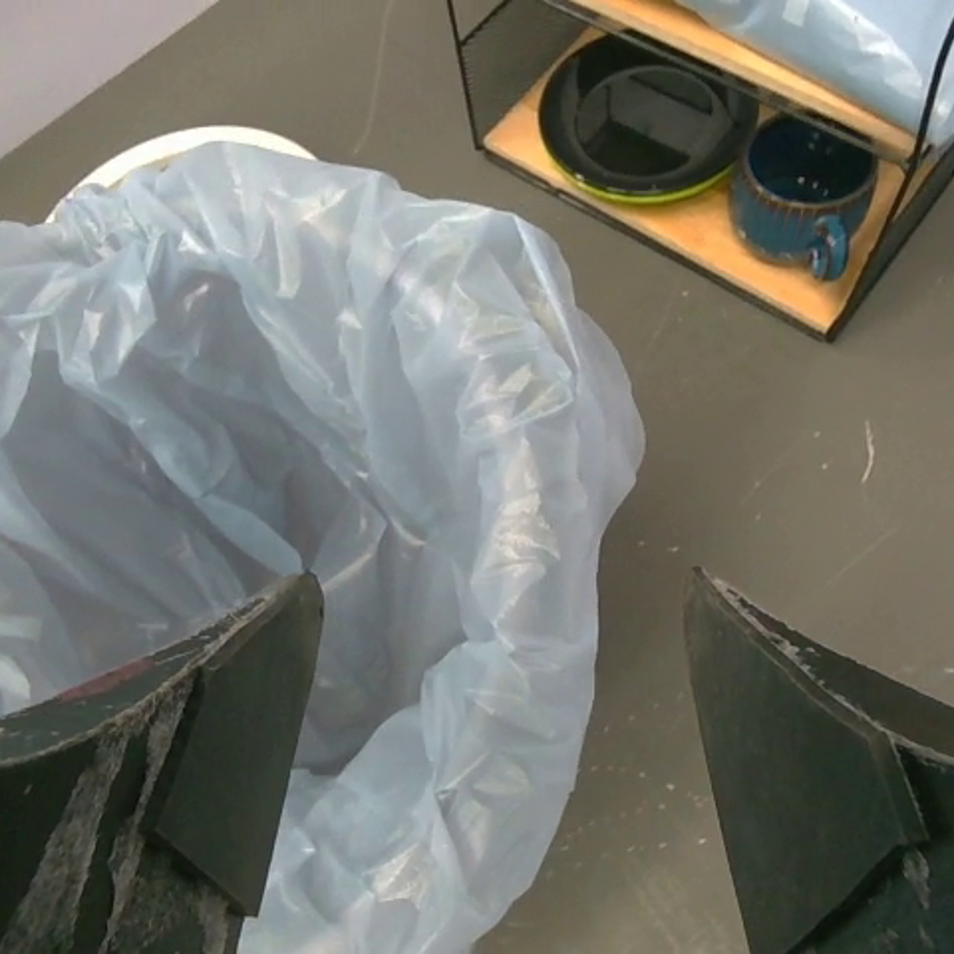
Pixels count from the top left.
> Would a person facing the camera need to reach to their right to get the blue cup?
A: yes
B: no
B: no
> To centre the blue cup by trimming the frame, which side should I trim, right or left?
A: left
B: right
A: left
